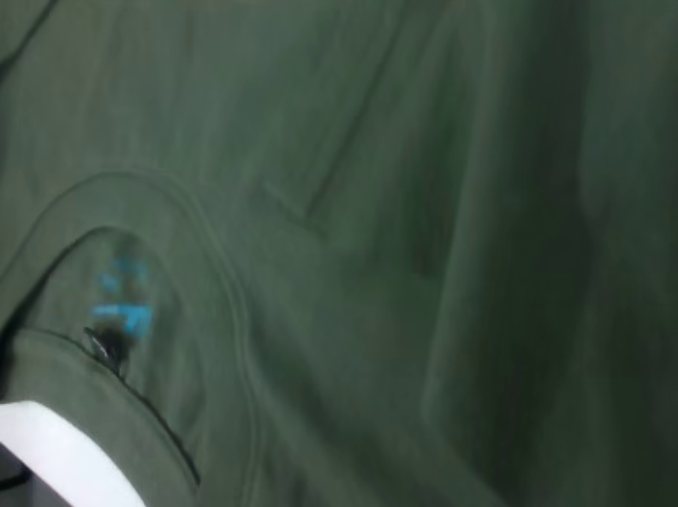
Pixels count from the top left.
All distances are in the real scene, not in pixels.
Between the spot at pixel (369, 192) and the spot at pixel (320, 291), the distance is 33mm.
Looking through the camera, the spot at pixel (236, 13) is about 309mm away.
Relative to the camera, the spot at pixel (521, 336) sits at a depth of 211mm.
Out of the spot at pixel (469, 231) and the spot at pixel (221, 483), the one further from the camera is the spot at pixel (221, 483).
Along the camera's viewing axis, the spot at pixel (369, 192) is 261mm out.
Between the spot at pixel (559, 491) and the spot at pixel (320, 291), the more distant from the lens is the spot at pixel (320, 291).
